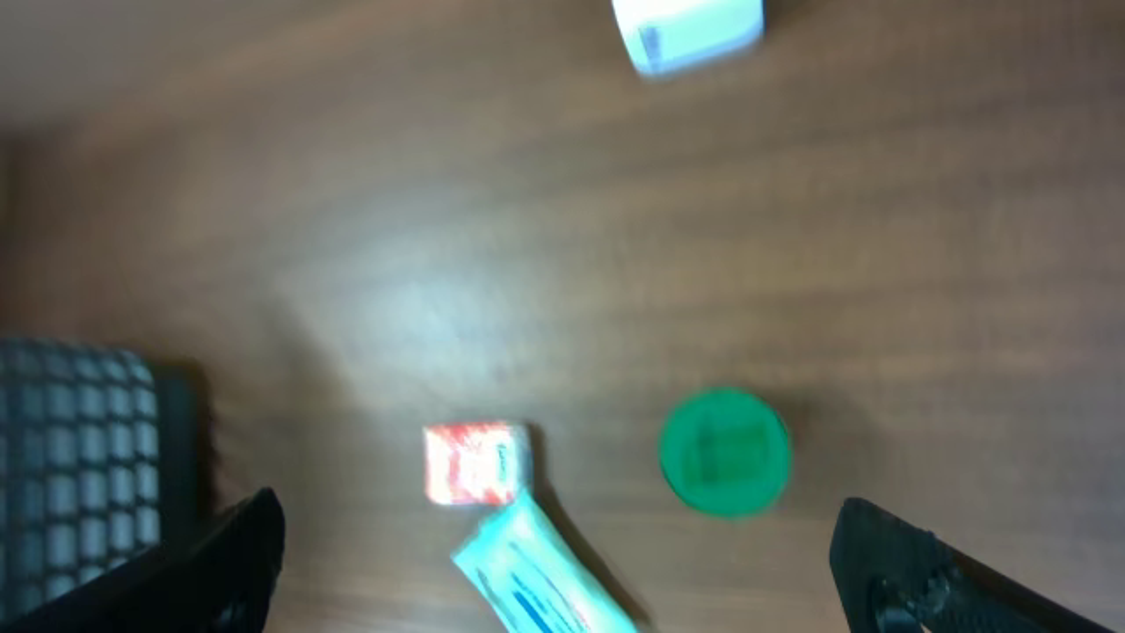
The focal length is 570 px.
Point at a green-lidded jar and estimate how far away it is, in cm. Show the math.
Location: (725, 440)
Edges: (661, 436), (789, 468)
Span in the image = sqrt((789 - 661)^2 + (468 - 436)^2) = 132 px
True span: about 6.4 cm
Distance from the camera = focal length * true span / span in the image = 570 * 6.4 / 132 = 27.6 cm
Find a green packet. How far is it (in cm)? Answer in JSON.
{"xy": [517, 561], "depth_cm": 37.8}
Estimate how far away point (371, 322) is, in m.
0.483
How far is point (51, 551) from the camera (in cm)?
41.0
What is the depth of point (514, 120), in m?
0.457
